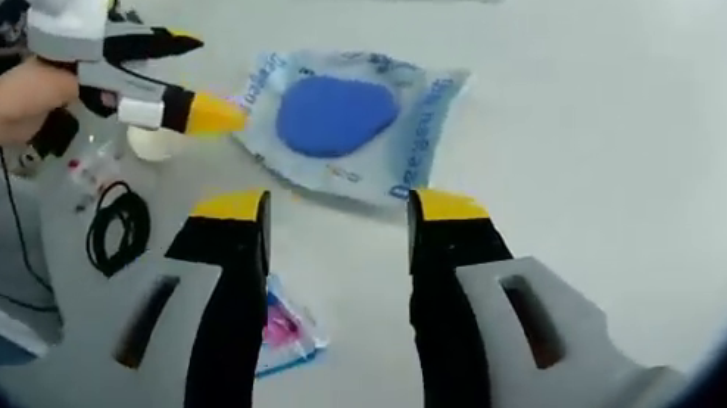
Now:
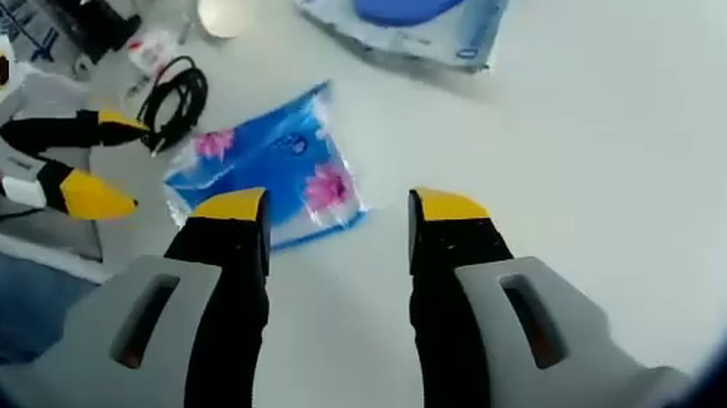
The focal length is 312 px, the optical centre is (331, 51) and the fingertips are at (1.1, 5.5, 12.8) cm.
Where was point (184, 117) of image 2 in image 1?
[131, 245]
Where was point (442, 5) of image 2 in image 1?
[370, 130]
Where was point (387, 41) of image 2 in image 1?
[316, 178]
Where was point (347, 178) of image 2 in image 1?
[297, 322]
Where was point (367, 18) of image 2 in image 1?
[293, 148]
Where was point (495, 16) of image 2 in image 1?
[426, 152]
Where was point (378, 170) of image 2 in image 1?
[326, 313]
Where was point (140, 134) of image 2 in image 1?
[92, 259]
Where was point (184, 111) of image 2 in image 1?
[130, 238]
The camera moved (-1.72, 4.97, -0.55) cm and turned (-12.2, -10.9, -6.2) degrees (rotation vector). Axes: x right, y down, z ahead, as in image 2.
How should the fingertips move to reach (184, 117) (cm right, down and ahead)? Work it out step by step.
Same point in image 1: (131, 245)
Lens distortion: too large to triangulate
Depth by eye ≈ 27.4 cm
Right of the camera ≈ -14.2 cm
Down from the camera ≈ 6.4 cm
From the fingertips = (right, down, depth) - fingertips = (-14.2, 6.4, 27.4) - (1.1, 5.5, 12.8) = (-15.3, 0.9, 14.6) cm
If I closed now, would that point be between the fingertips? no
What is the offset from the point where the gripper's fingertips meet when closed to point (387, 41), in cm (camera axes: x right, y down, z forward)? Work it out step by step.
Same point in image 1: (316, 178)
Lens distortion: too large to triangulate
Depth by eye ≈ 21.6 cm
Right of the camera = (x - centre x) * depth / focal length = (387 - 331) * 21.6 / 312 = 3.9 cm
Down from the camera = (y - centre y) * depth / focal length = (41 - 51) * 21.6 / 312 = -0.7 cm
From the fingertips = (right, down, depth) - fingertips = (3.9, -0.7, 21.6) - (1.1, 5.5, 12.8) = (2.8, -6.2, 8.8) cm
If I closed now, would that point be between the fingertips? no
